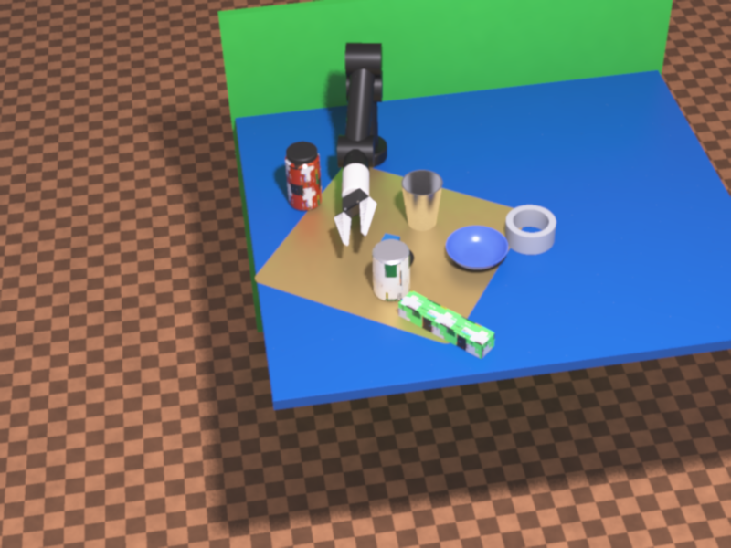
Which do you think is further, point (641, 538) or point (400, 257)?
point (641, 538)

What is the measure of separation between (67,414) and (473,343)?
1.375m

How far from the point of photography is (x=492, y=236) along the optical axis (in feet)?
8.902

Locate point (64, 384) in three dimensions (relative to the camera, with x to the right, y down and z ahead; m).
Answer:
(-0.813, 0.297, 3.470)

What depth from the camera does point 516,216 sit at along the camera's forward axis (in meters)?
2.733

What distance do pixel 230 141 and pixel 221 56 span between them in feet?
1.685

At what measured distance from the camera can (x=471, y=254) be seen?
2.700 meters

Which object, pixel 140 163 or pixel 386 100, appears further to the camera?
pixel 140 163

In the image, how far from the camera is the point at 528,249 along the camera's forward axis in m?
2.692

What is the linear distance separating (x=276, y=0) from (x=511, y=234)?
248.5 centimetres

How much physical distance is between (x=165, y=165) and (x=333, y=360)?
184.0 cm

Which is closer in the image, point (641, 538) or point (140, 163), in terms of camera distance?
point (641, 538)

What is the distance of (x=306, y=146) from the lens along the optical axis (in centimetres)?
276.2

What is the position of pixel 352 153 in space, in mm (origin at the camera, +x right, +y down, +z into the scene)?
(-28, -258, 2760)

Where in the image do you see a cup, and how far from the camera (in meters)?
[421,198], 2.689 meters

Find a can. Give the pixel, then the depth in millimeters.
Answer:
(391, 269), 2544 millimeters

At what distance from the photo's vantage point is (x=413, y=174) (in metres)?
2.746

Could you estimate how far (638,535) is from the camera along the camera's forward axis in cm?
305.7

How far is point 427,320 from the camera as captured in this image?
2524 mm
